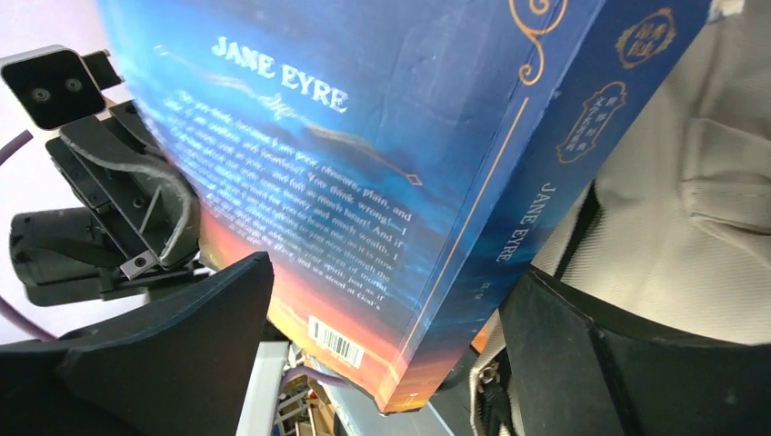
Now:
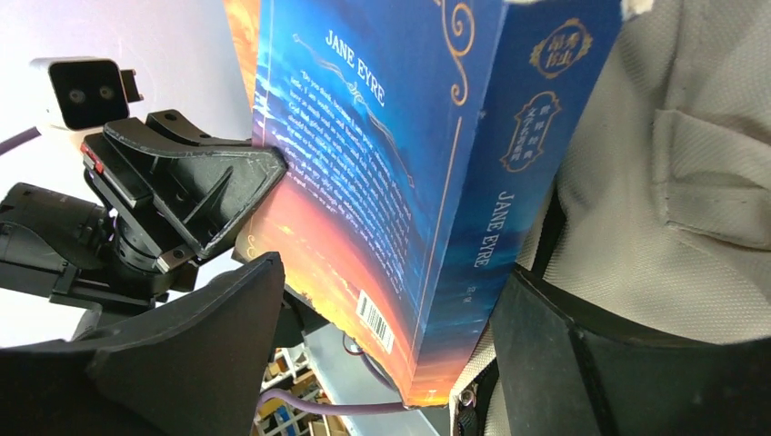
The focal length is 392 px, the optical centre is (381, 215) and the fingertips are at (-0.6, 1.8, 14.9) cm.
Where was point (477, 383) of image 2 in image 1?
[498, 362]
